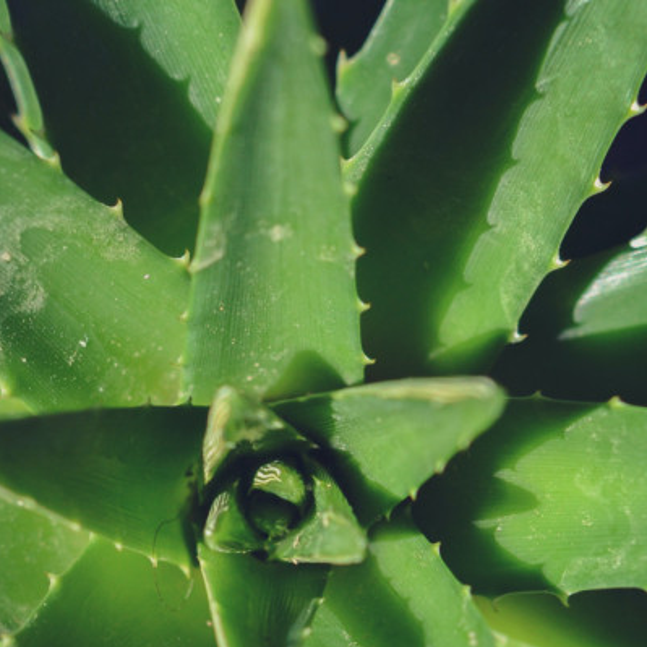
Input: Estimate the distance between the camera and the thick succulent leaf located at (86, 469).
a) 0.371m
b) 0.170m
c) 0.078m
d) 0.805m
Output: a) 0.371m
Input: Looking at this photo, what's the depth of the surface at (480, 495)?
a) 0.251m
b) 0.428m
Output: b) 0.428m
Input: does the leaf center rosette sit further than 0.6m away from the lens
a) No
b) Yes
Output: a) No
